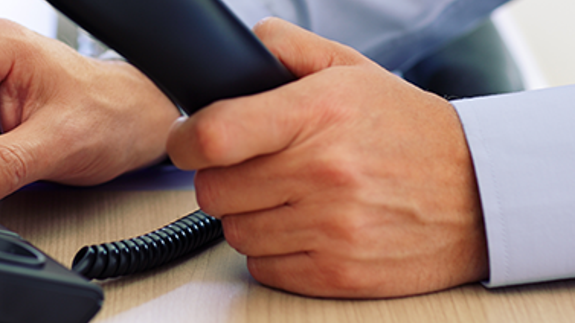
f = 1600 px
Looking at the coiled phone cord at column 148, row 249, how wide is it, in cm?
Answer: 1.4
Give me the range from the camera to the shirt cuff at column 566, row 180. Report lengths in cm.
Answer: 66.1
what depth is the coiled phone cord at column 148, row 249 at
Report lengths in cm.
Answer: 65.7
